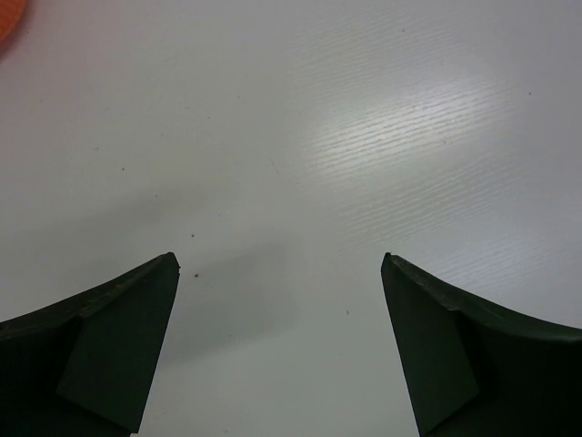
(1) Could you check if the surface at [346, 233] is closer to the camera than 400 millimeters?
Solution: Yes
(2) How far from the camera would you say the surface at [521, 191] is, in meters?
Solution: 0.297 meters
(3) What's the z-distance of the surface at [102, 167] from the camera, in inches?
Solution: 10.7 inches
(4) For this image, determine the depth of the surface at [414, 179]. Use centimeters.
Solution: 29.0 centimeters
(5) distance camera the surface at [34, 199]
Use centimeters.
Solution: 27.2 centimeters
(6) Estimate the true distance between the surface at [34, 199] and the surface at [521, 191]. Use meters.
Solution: 0.392 meters
